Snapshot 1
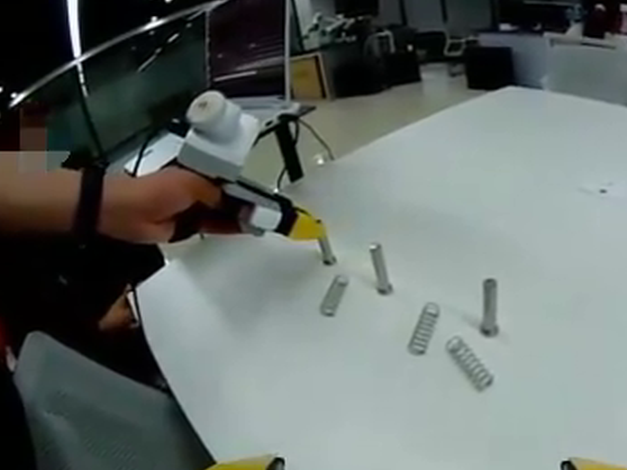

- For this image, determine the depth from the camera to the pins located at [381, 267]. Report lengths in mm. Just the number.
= 372
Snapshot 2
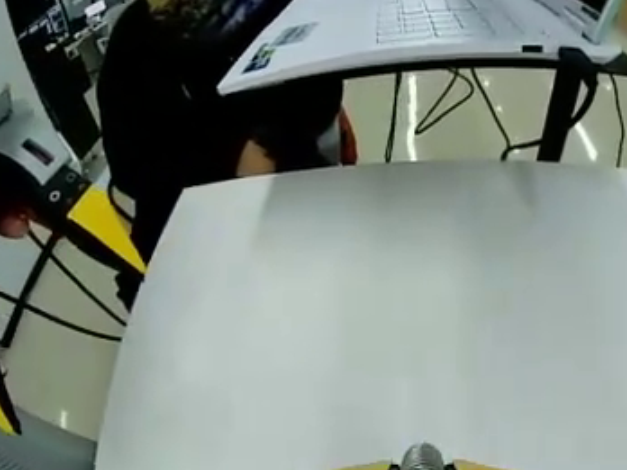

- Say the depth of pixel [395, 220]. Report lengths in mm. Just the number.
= 300
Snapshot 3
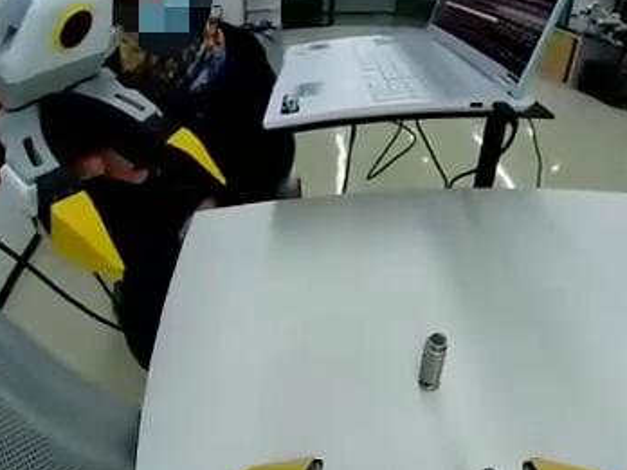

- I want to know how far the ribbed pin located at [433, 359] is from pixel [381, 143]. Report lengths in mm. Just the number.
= 2287
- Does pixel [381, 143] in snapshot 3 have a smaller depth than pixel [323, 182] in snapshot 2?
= No.
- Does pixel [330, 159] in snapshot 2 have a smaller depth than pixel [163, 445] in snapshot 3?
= No.
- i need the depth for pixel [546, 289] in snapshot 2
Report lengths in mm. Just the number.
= 226
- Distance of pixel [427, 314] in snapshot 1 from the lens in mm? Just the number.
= 345
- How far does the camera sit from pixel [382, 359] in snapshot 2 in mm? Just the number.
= 221
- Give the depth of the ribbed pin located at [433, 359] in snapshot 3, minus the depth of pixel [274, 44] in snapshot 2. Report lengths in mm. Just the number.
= -38
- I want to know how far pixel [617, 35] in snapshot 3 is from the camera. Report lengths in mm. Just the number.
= 3268
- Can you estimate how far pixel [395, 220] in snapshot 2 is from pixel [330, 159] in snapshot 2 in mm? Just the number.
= 517
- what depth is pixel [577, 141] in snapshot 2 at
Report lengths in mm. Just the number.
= 1560
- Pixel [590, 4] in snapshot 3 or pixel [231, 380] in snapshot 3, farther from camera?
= pixel [590, 4] in snapshot 3
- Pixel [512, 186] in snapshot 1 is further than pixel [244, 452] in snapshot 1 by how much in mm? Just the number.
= 227
